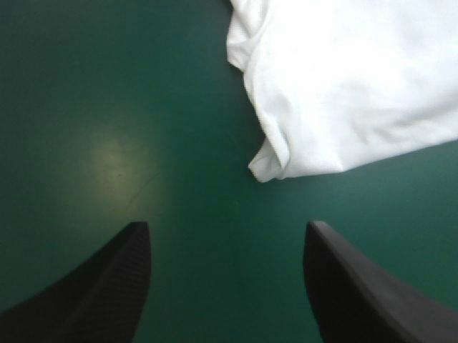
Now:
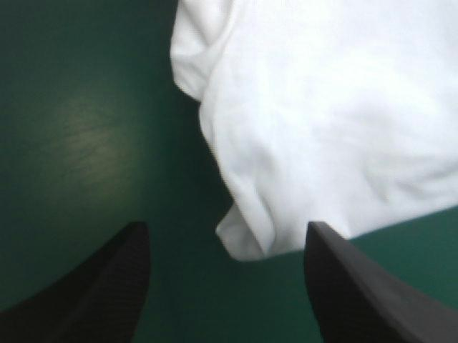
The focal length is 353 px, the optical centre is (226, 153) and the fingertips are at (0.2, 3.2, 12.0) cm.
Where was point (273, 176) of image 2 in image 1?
[289, 115]
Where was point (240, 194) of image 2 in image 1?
[268, 124]
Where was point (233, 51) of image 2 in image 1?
[267, 38]
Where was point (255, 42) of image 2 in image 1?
[281, 34]
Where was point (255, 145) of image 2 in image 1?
[278, 94]
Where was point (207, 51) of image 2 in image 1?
[249, 40]
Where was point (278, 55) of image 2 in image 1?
[295, 42]
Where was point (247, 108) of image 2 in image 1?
[274, 71]
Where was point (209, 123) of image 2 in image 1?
[250, 80]
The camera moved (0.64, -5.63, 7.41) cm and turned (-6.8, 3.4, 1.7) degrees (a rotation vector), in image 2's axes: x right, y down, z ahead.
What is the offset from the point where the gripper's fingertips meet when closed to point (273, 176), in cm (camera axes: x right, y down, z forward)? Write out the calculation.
In image 1: (289, 115)
Lens distortion: small
With the camera's turn undone = (289, 115) rotated by (6.8, -3.4, -1.7) degrees = (267, 71)
Parallax in y = 71 − 176 = -105 px
Pixels from centre = 71 − 153 = -82 px
Depth = (focal length × move down − pixels from centre × move ahead) ÷ parallax = (353 × (-5.63) − (-82) × 7.41) ÷ (-105) = (-1987.39 − (-607.62)) ÷ (-105) = -1379.77 ÷ (-105) = 13.1 cm
Right of the camera = (x − centre x) × depth ÷ focal length = (273 − 226) × 13.1 ÷ 353 = 1.7 cm
Down from the camera = (y − centre y) × depth ÷ focal length = (176 − 153) × 13.1 ÷ 353 = 0.9 cm
Offset = (right, down, depth) − fingertips = (1.7, 0.9, 13.1) − (0.2, 3.2, 12.0) = (1.5, -2.3, 1.1) cm
Is that point where the fingertips would close? no
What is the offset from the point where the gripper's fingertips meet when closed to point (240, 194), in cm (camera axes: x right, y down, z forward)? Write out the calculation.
In image 1: (268, 124)
Lens distortion: small
With the camera's turn undone = (268, 124) rotated by (6.8, -3.4, -1.7) degrees = (246, 81)
Parallax in y = 81 − 194 = -113 px
Pixels from centre = 81 − 153 = -72 px
Depth = (focal length × move down − pixels from centre × move ahead) ÷ parallax = (353 × (-5.63) − (-72) × 7.41) ÷ (-113) = (-1987.39 − (-533.52)) ÷ (-113) = -1453.87 ÷ (-113) = 12.9 cm
Right of the camera = (x − centre x) × depth ÷ focal length = (240 − 226) × 12.9 ÷ 353 = 0.5 cm
Down from the camera = (y − centre y) × depth ÷ focal length = (194 − 153) × 12.9 ÷ 353 = 1.5 cm
Offset = (right, down, depth) − fingertips = (0.5, 1.5, 12.9) − (0.2, 3.2, 12.0) = (0.3, -1.7, 0.9) cm
Is that point where the fingertips would close? maybe
